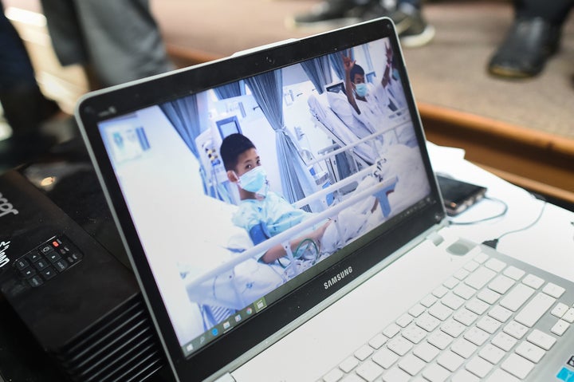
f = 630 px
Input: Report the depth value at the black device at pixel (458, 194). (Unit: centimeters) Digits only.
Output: 85.8
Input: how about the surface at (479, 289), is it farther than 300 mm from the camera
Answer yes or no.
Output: Yes
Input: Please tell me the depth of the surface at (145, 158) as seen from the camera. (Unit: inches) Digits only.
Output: 23.1
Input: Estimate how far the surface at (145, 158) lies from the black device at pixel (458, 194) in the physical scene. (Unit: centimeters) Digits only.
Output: 45.6
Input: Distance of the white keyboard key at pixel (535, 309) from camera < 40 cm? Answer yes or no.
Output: No
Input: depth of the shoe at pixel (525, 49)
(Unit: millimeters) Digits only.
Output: 1509
